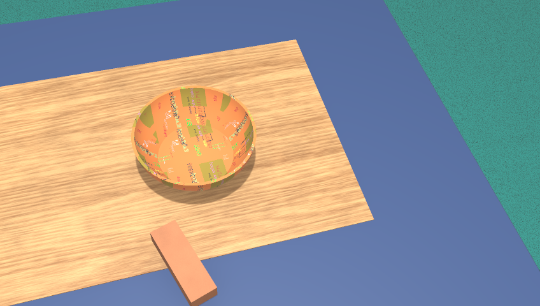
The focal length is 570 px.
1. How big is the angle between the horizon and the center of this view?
approx. 55°
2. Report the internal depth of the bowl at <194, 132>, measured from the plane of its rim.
approx. 4.3 centimeters
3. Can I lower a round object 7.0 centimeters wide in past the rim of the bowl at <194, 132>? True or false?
true
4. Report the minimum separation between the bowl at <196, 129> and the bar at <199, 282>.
approx. 3.3 centimeters
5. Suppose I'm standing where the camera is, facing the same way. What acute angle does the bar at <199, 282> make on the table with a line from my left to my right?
approx. 57°
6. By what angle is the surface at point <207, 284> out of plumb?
approx. 90°
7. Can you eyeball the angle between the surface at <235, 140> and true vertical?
approx. 39°
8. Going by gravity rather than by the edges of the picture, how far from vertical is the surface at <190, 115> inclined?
approx. 37°
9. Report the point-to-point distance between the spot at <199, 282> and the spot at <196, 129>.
approx. 20.1 centimeters
